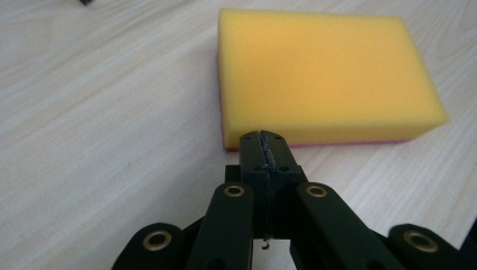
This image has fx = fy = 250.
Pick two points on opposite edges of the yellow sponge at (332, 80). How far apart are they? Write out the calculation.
True span ≈ 7.0 cm
Edge pixels: (329, 15), (335, 142)
Span in pixels = √((335 - 329)² + (142 - 15)²) = 127 px
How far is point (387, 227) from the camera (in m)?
0.126
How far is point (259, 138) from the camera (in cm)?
9.5
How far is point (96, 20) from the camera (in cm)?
15.3
